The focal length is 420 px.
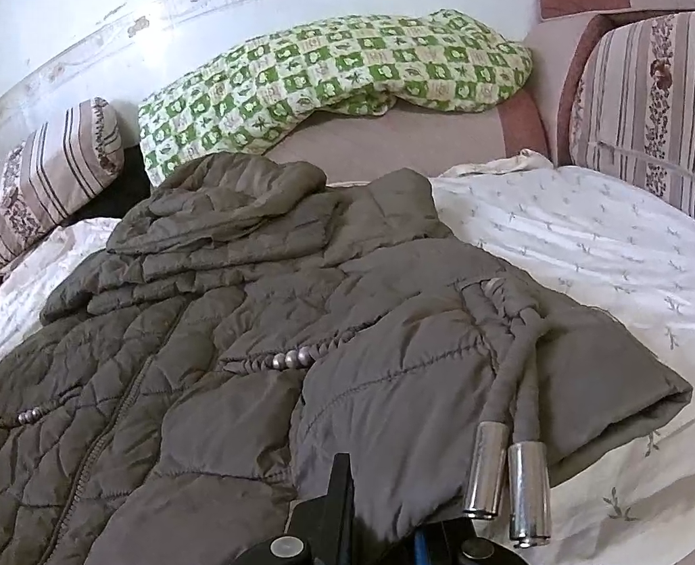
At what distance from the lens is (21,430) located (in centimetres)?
24.9

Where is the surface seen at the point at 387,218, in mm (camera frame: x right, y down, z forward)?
(42, -69, 439)

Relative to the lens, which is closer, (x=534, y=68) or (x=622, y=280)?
(x=622, y=280)

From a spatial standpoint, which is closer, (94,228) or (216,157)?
(216,157)

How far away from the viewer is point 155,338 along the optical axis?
0.329 meters

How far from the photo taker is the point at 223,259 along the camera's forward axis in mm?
421

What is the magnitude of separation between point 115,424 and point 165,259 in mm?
233

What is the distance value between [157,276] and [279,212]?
0.152 meters

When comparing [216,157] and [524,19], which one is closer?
[216,157]

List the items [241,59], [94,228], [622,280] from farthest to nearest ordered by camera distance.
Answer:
[94,228]
[241,59]
[622,280]

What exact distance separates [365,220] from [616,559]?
1.254 ft

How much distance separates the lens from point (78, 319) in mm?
416

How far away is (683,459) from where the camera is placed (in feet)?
0.493

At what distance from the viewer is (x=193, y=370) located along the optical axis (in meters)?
0.273

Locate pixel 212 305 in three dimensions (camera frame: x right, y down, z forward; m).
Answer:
(-0.123, 0.018, 0.367)

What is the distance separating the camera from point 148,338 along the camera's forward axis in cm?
32.9

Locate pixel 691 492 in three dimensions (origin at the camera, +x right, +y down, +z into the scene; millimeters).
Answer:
(171, 95, 133)

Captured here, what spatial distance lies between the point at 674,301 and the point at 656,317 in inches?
1.71

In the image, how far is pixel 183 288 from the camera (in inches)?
16.51

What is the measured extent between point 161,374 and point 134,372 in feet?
0.105

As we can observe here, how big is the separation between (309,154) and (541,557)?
2.409 feet

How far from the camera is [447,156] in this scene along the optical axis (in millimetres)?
749

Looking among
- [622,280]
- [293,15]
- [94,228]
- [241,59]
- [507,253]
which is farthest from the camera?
[293,15]
